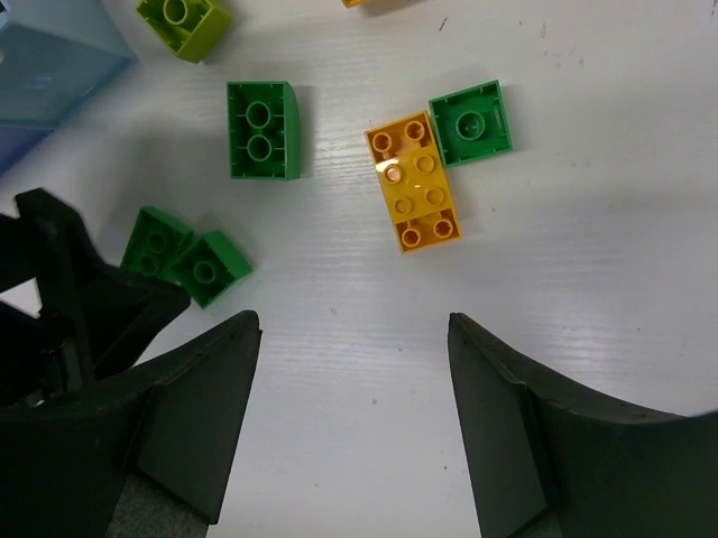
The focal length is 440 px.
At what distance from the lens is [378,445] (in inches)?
10.78

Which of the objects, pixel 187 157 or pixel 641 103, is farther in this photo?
pixel 187 157

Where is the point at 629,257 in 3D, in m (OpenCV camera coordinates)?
(0.130, -0.004, 0.218)

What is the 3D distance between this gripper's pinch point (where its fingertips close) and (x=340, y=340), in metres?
0.116

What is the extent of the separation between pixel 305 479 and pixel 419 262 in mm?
168

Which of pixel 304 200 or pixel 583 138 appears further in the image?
pixel 304 200

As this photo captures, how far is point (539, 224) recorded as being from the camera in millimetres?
224

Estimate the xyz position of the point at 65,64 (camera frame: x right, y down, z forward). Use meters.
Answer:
(-0.153, -0.102, 0.219)

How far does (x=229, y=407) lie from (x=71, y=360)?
3.57 inches

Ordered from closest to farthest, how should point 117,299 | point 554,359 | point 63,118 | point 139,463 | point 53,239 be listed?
point 139,463, point 53,239, point 117,299, point 554,359, point 63,118

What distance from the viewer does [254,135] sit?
0.229 metres

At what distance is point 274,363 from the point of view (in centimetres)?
27.5

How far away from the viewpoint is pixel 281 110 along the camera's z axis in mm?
221

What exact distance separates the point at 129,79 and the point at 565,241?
257 mm

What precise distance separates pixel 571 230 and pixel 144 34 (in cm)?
25.3

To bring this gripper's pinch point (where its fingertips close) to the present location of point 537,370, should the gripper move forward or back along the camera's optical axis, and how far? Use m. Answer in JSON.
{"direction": "back", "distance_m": 0.055}

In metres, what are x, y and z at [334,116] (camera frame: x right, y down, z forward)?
(-0.018, -0.079, 0.231)

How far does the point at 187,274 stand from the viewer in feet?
0.817

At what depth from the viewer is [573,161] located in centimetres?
21.3

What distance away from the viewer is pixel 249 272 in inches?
10.01

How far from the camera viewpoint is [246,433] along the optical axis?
292 mm

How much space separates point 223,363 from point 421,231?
131 millimetres

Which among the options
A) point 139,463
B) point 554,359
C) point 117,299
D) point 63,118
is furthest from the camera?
point 63,118

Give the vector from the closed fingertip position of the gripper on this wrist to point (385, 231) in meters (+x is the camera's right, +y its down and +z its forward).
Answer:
(0.015, -0.038, 0.091)

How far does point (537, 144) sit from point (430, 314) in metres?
0.105

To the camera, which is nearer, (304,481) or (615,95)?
(615,95)

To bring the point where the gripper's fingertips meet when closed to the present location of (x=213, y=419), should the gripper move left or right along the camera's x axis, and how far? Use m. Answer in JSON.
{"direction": "left", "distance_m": 0.032}
